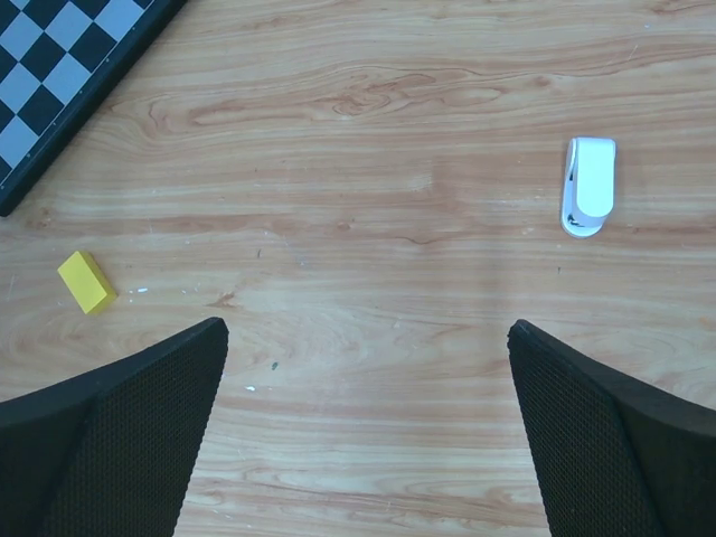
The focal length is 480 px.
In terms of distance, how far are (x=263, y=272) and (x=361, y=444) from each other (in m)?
0.15

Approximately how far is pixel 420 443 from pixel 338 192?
0.19m

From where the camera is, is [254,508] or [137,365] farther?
[254,508]

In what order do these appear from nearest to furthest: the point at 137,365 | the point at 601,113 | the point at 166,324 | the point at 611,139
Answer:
the point at 137,365
the point at 611,139
the point at 601,113
the point at 166,324

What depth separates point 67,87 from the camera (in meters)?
0.43

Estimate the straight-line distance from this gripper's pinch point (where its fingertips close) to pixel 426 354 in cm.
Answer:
20.1

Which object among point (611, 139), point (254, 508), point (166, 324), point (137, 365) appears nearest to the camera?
point (137, 365)

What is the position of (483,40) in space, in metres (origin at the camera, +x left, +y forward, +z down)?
(-0.097, 0.363, -0.175)

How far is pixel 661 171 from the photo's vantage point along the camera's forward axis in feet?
1.04

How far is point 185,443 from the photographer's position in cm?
12.3

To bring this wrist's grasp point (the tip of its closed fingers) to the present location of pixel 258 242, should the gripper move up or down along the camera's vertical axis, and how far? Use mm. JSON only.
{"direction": "up", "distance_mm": 39}

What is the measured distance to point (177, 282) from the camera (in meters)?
0.40

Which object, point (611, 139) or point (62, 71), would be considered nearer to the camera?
point (611, 139)

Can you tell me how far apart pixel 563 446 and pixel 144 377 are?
0.09 m

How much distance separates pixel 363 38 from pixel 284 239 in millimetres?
175

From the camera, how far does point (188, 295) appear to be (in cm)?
39.4

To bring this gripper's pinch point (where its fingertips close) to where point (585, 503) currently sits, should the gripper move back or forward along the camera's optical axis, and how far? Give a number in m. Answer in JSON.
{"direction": "back", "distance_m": 0.059}

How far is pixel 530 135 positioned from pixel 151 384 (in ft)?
1.04

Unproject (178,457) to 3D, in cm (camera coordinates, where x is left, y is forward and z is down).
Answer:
(4.3, 11.9, 4.6)

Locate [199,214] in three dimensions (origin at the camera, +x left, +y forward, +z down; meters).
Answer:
(0.129, 0.402, -0.044)

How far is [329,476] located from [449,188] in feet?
0.74

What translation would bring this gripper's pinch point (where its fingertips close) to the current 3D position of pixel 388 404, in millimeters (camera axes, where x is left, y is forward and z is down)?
(-20, 193, 78)

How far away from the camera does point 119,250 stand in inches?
16.38

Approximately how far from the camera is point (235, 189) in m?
0.40

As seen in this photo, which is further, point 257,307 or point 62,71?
point 62,71

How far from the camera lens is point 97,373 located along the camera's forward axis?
0.10 m

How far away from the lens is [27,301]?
16.97 inches
